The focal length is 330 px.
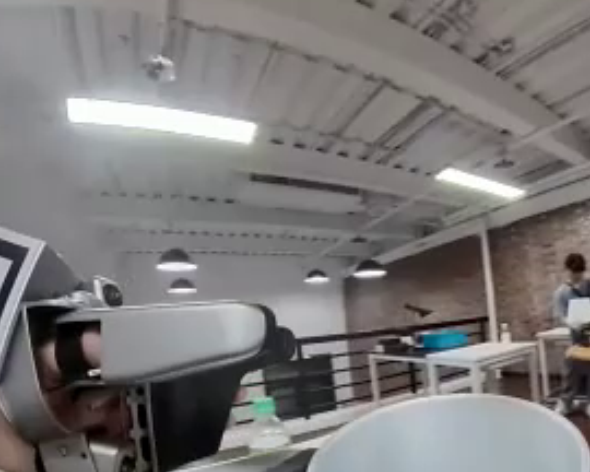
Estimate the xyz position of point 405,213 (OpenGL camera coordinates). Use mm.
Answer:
(1743, 407, -5224)

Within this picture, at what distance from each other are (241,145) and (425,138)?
1.903 m

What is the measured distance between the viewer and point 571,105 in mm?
2334

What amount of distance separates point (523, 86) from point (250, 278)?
5.447 meters

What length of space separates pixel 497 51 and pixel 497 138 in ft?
4.556

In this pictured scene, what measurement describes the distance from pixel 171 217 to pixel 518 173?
4915 millimetres

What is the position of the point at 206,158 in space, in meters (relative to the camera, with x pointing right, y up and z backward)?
(-0.877, 0.750, -3.471)

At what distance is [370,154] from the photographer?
12.627 ft

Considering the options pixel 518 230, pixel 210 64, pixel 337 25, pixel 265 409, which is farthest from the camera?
pixel 518 230

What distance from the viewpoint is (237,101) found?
3.018 meters

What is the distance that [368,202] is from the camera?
15.550 feet

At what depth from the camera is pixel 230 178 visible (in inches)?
177.52

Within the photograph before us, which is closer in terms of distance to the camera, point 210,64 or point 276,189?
point 210,64

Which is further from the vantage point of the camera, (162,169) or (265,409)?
(162,169)

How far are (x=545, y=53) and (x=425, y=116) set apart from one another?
1273 mm

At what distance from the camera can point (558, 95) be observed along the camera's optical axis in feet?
7.414

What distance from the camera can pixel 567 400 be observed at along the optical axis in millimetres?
2006

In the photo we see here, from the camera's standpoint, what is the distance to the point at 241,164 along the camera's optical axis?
355.6cm

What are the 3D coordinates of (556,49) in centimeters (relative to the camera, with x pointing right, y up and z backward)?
(174.8, 152.6, -181.2)

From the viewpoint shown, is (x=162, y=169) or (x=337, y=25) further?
(x=162, y=169)

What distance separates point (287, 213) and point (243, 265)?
65.30 inches

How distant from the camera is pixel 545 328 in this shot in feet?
11.008

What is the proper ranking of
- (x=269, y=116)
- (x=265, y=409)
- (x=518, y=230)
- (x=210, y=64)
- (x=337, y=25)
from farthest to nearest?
(x=518, y=230) → (x=269, y=116) → (x=210, y=64) → (x=337, y=25) → (x=265, y=409)
